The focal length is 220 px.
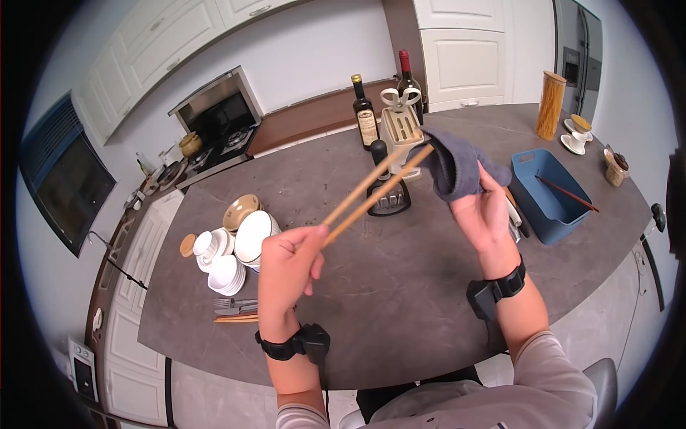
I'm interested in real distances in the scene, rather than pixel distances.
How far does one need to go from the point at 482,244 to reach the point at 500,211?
5.0 cm

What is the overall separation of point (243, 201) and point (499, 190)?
0.632 meters

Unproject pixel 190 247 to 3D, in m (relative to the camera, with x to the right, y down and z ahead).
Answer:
(-0.580, 0.156, 0.631)

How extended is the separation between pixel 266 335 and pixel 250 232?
24.8 cm

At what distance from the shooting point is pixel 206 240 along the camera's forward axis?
0.556 metres

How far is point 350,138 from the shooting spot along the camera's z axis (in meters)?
0.853

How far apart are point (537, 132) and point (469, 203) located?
0.718 meters

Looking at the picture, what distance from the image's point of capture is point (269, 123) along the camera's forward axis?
152.5 cm

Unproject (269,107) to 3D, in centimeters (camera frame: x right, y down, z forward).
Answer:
(-66.8, -80.3, 161.7)

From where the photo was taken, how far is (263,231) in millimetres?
411

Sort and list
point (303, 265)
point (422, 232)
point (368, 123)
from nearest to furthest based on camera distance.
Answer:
point (303, 265)
point (422, 232)
point (368, 123)

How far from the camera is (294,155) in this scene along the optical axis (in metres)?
0.845

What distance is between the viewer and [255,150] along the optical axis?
134.6 cm

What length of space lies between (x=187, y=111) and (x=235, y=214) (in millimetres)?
1722

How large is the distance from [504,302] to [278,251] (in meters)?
0.312

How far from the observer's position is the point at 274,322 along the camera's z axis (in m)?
0.220

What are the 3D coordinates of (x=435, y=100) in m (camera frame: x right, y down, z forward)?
(0.478, -0.588, 1.074)

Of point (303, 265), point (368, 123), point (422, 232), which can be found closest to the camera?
point (303, 265)

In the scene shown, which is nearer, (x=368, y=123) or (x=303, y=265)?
(x=303, y=265)

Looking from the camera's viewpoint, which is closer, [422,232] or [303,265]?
[303,265]

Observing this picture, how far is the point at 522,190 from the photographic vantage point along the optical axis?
0.418 meters

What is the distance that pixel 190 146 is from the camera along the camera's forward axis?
1362 mm
